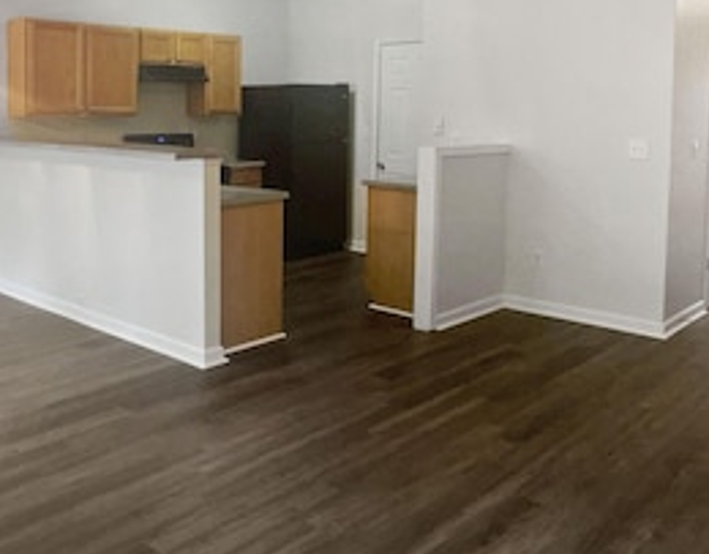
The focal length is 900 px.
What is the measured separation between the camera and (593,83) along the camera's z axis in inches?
253

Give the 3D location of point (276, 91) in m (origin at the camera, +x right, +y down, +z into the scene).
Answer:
(-0.78, -1.76, 8.98)

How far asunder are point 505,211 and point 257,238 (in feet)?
7.13

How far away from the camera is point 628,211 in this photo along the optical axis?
6.31 meters

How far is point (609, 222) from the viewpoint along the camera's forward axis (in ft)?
21.1

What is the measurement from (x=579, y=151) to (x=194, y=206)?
287 centimetres

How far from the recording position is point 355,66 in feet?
30.0

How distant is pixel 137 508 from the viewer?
10.9 feet

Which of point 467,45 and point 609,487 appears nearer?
point 609,487

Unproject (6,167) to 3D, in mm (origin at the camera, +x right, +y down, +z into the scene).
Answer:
(-2735, -836, 6995)

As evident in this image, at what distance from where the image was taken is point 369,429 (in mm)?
4284

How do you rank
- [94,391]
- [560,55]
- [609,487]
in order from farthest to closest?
1. [560,55]
2. [94,391]
3. [609,487]

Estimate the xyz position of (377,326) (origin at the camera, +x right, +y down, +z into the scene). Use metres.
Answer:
(0.15, 0.36, 6.34)

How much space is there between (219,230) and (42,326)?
1.77m

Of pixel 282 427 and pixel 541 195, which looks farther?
pixel 541 195

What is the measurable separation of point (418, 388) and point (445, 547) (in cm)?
185

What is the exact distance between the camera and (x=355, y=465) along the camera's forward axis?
384cm

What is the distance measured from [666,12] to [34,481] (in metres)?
4.76

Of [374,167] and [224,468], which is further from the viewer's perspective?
[374,167]

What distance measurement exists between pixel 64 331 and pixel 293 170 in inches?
137

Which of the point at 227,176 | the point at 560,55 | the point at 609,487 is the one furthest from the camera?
the point at 227,176

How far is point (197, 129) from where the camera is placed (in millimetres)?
8757

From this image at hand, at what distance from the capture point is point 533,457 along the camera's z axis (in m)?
4.02
